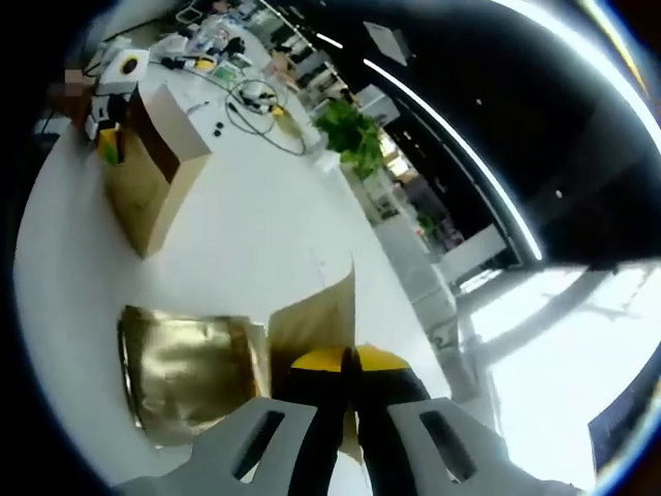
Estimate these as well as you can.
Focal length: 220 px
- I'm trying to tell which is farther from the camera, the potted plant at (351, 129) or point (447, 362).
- Checking the potted plant at (351, 129) against point (447, 362), the farther from the camera turns out to be point (447, 362).
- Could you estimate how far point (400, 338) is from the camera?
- The distance between the lens and point (400, 338) is 0.673 metres.
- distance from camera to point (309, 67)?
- Point (309, 67) lies at roughly 4.434 metres from the camera.
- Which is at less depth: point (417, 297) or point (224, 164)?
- Of point (417, 297) and point (224, 164), the one in front from the camera's view is point (224, 164).
